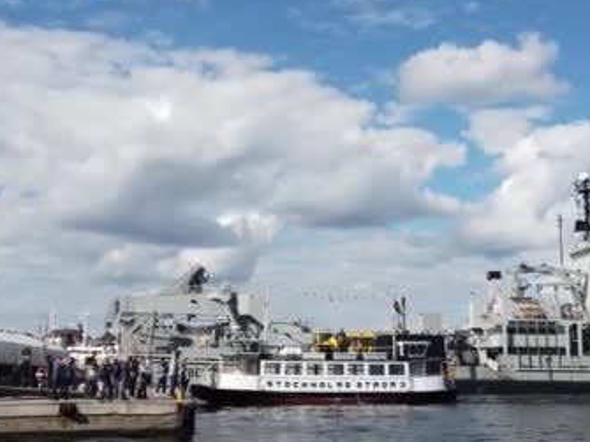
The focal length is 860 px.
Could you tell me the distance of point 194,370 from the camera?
220 ft

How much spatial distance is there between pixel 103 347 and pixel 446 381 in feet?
112

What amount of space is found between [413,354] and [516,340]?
8091 mm

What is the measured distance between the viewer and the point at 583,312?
6738cm

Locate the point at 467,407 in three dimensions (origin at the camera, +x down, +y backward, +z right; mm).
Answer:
(11698, -52959, 10795)

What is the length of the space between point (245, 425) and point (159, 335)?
28.6m

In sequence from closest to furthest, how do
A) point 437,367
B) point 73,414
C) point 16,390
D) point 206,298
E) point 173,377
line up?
1. point 73,414
2. point 16,390
3. point 173,377
4. point 437,367
5. point 206,298

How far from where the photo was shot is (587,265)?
235 ft

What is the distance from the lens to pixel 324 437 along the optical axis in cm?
3599

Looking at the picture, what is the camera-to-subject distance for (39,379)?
45.3 meters

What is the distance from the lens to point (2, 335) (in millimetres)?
54930

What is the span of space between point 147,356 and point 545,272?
33.2 meters

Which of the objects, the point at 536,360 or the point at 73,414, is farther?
the point at 536,360

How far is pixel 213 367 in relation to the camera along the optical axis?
2552 inches

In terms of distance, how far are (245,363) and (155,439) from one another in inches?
973

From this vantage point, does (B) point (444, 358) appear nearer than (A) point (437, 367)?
No

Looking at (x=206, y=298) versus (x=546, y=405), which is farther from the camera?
(x=206, y=298)

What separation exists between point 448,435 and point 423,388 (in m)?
20.7

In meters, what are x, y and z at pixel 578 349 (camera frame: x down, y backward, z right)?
(9.93, -64.74, 21.86)

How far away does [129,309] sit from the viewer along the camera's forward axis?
226ft

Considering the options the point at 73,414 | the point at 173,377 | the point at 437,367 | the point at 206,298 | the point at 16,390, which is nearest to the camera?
the point at 73,414

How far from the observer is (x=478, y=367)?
6603 centimetres

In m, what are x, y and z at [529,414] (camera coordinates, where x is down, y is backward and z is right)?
(10.68, -46.33, 12.88)
